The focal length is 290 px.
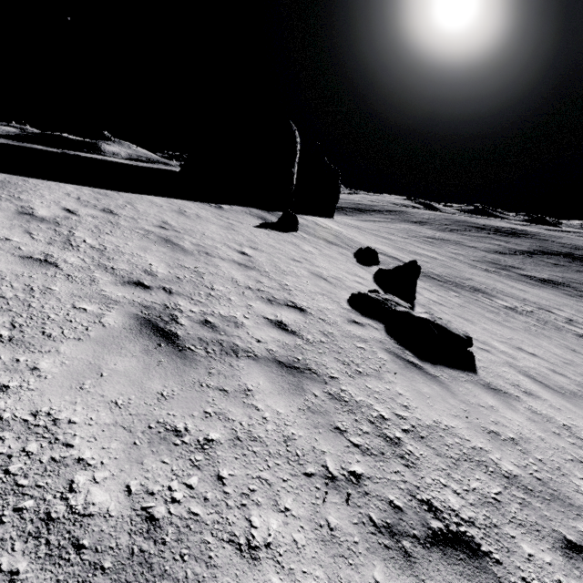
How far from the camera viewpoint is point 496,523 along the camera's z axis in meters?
2.65

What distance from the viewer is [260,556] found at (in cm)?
183

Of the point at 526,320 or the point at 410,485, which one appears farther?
the point at 526,320

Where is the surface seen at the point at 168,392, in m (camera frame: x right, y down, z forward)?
(-1.17, 0.96, 2.79)

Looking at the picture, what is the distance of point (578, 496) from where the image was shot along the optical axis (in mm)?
3385

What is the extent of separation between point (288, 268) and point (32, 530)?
735 cm

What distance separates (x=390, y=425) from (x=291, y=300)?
131 inches

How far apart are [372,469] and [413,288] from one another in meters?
10.2

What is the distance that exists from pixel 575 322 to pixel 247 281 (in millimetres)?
21178

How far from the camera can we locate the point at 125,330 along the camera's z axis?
11.3 ft

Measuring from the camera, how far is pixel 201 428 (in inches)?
100.0

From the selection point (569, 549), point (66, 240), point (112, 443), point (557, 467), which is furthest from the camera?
point (66, 240)

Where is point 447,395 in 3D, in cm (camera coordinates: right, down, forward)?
(246, 164, 458)

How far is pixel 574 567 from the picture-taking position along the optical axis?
248 cm

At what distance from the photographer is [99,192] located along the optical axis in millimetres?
9508

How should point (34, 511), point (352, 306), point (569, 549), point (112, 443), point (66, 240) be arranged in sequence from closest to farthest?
point (34, 511) < point (112, 443) < point (569, 549) < point (66, 240) < point (352, 306)

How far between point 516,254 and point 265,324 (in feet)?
153

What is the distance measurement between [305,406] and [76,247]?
15.9 ft

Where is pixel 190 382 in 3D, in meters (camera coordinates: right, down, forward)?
(-1.04, 0.94, 3.01)

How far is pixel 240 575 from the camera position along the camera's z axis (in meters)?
1.71

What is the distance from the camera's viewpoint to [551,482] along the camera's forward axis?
3459mm

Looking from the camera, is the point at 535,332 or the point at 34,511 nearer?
the point at 34,511

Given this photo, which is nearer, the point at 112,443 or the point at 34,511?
the point at 34,511
